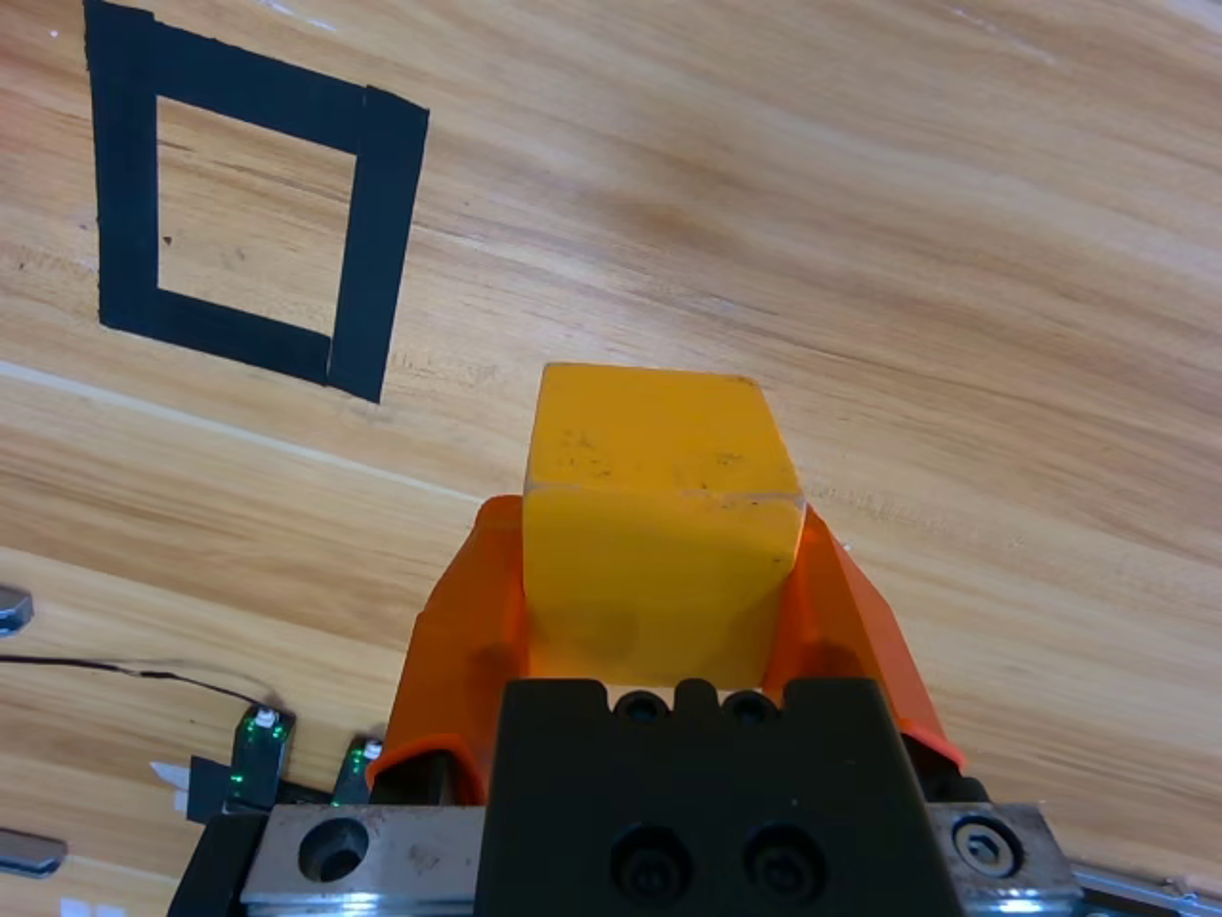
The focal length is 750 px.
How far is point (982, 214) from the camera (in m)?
0.229
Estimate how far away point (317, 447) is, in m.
0.284
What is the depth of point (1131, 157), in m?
0.219
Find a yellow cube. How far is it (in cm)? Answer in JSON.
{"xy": [663, 507], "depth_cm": 11.5}
